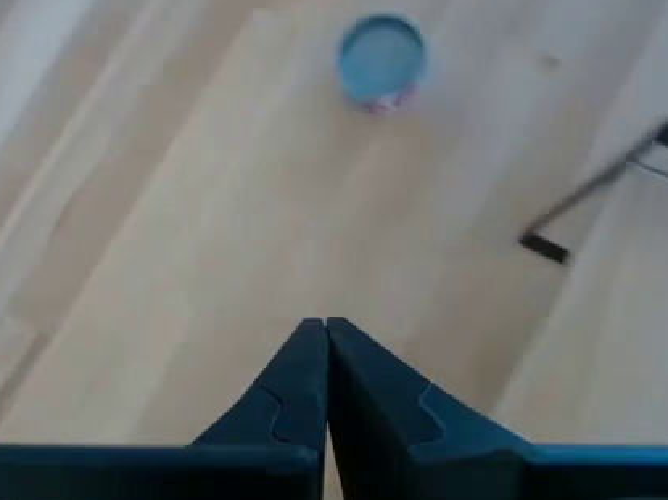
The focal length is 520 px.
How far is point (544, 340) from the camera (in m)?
0.22
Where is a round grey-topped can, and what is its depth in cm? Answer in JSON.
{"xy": [382, 52], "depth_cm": 38.3}
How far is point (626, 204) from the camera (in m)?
0.22
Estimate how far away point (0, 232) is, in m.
0.44
